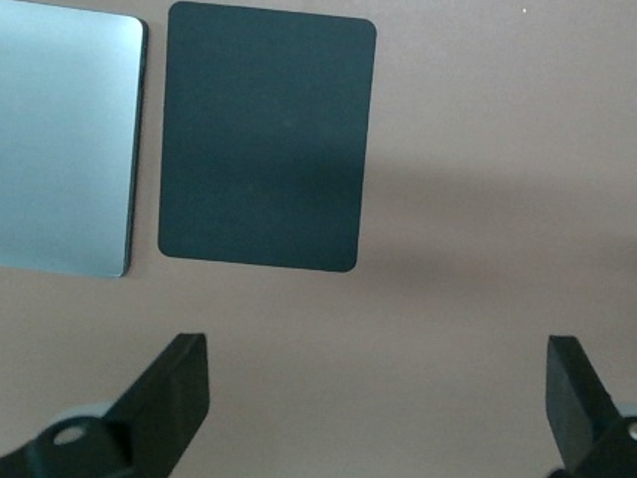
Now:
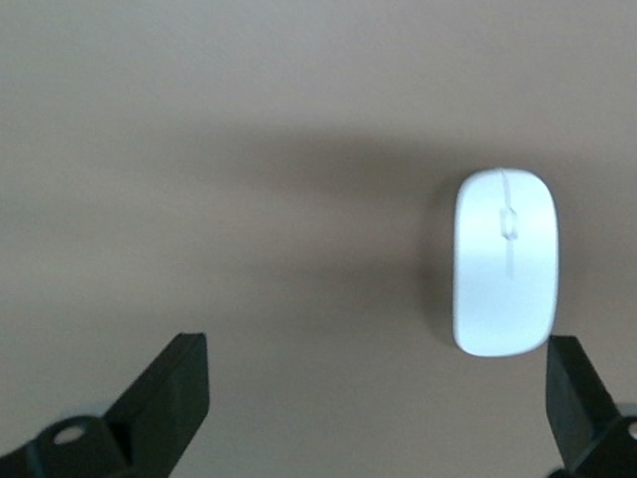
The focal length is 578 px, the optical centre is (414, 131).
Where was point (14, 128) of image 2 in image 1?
[414, 203]
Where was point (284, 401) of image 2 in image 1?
hidden
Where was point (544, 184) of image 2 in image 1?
out of view
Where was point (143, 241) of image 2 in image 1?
[484, 276]
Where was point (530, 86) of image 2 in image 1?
out of view
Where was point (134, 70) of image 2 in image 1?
[489, 168]
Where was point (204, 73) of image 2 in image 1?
[531, 170]
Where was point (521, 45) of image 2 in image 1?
out of view
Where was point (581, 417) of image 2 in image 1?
on the gripper
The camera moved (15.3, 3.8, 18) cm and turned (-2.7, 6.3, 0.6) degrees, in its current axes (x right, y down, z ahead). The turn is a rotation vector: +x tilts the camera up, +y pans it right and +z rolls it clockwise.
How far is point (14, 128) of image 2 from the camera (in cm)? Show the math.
Same point in image 1: (414, 203)
Lens distortion: small
Without the rotation = (414, 203) rotated by (2.7, -6.3, -0.6) degrees = (351, 176)
Disparity in x = 351 - 14 = 337 px
Pixels from centre = 351 - 414 = -63 px
Depth = (focal length × move right - pixels from centre × move ahead) / disparity = (578 × 15.3 - (-63) × 18) / 337 = (8843.4 - (-1134)) / 337 = 9977.4 / 337 = 29.6 cm
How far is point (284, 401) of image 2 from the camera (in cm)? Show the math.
Same point in image 1: hidden, so can't triangulate
Estimated depth ≈ 33.7 cm
